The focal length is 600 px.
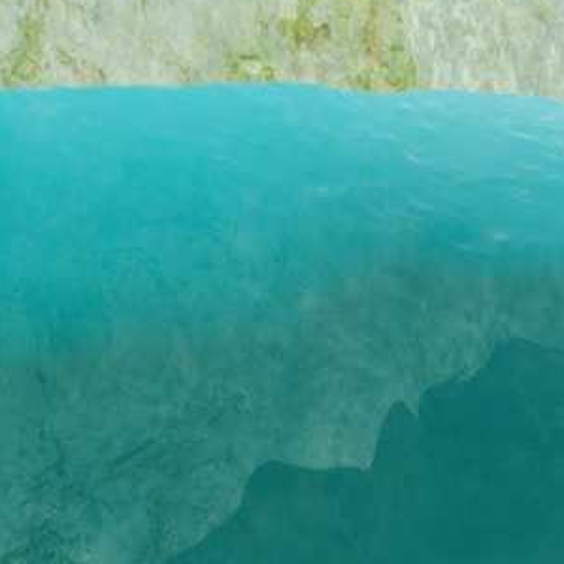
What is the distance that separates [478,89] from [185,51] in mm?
11517

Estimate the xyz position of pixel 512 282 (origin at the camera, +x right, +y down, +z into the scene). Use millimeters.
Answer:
(8272, 18, 20624)

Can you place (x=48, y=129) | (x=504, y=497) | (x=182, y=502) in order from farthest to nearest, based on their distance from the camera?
(x=504, y=497) > (x=48, y=129) > (x=182, y=502)

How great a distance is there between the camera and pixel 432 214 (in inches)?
819

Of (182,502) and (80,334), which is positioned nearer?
(182,502)

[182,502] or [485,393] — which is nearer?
[182,502]

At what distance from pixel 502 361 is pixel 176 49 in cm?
1491

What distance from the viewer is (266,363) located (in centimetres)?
1645

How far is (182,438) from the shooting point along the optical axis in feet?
49.2

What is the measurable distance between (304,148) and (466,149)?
6.84 m

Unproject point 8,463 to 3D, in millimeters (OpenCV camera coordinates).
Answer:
(-5918, 4043, 14084)

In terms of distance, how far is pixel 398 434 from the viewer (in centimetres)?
1680

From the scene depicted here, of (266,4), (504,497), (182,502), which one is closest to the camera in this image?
(182,502)

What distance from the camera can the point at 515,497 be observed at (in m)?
17.7

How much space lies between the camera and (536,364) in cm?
2096

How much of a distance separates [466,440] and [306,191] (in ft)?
32.0

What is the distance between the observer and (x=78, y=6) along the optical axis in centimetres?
1806

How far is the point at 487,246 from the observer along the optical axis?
2055 centimetres

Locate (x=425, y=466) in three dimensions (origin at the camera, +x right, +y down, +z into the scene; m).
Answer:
(4.41, 5.62, 17.63)

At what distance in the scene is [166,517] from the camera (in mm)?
13625

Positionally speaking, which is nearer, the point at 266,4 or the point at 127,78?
the point at 127,78

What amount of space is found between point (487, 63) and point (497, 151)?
3826 millimetres

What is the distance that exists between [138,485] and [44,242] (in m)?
6.14
